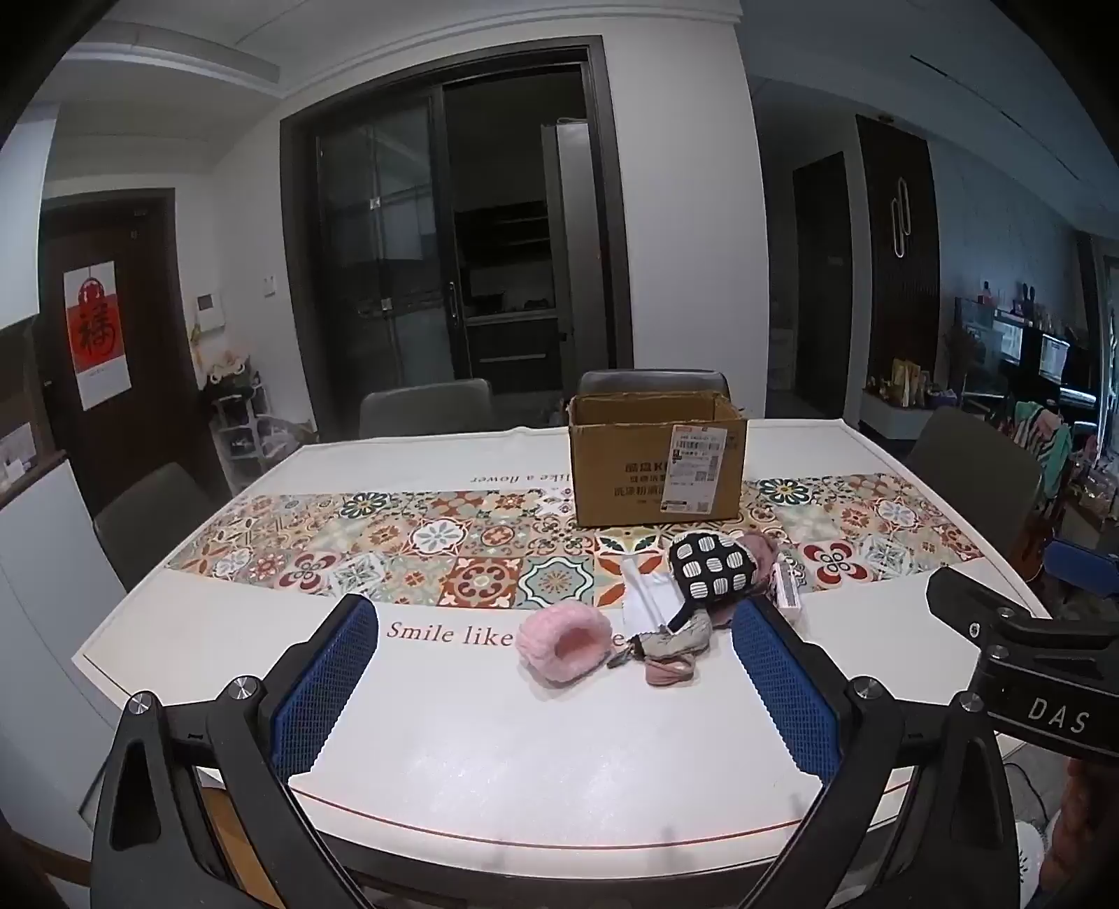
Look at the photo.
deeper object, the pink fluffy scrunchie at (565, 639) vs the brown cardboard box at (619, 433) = brown cardboard box
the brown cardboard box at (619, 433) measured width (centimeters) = 23.2
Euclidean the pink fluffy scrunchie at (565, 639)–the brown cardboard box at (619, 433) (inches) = 10.6
